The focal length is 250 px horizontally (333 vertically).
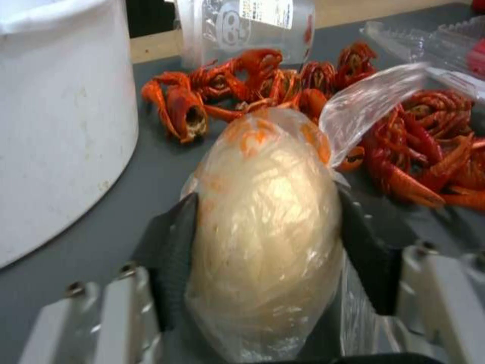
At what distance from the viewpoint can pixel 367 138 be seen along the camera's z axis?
177 millimetres

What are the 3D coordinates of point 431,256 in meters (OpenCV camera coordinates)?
(0.061, 0.018, 0.079)

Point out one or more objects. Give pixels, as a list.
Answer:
- clear plastic bag (267, 222)

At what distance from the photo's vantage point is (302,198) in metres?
0.113

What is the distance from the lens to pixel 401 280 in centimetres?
8.8

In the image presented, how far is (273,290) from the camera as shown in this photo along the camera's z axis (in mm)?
107

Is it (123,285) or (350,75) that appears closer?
(123,285)

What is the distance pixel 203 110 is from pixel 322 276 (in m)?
0.152

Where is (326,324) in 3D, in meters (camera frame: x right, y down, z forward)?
(0.045, 0.056, 0.129)

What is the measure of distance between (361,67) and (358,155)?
9.9 cm

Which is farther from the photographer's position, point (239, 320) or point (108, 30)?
point (108, 30)

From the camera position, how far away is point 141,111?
258 mm

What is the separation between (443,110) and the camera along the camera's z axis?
0.637 ft

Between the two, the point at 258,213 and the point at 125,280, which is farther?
the point at 258,213

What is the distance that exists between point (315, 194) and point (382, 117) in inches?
3.69

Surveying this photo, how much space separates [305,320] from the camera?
0.370 ft

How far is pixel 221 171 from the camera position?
12.5 centimetres

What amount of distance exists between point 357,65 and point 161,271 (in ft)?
0.780
